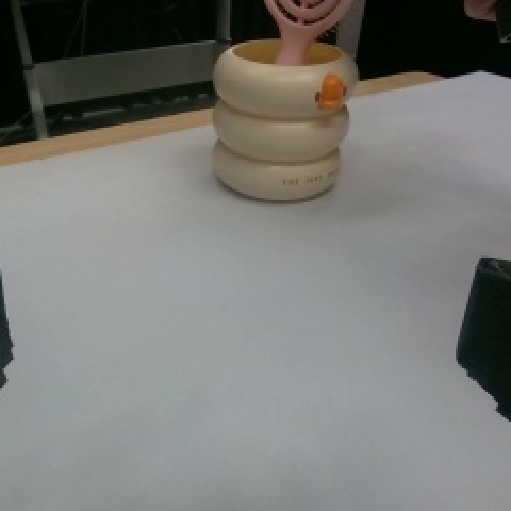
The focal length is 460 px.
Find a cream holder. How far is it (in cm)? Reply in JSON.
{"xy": [282, 113], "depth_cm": 31.1}
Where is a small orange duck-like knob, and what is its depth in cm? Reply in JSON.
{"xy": [328, 99], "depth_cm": 30.2}
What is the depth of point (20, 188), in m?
0.38
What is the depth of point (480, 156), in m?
0.42
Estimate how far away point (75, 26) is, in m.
1.77
